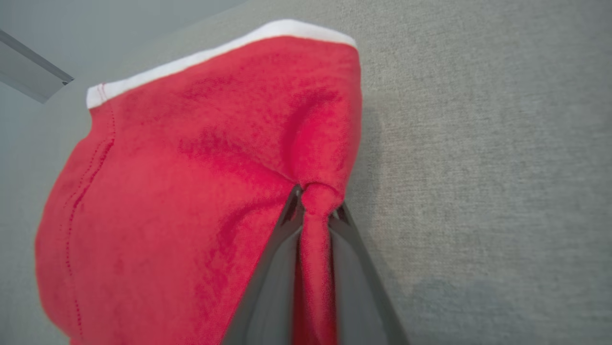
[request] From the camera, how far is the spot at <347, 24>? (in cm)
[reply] 16.7
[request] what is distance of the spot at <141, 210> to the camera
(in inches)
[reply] 5.8
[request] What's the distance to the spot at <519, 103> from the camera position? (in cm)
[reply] 10.7
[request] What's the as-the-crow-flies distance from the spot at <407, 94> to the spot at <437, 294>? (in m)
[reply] 0.099
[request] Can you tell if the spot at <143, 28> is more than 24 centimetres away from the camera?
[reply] Yes.
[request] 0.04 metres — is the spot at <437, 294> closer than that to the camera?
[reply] No.
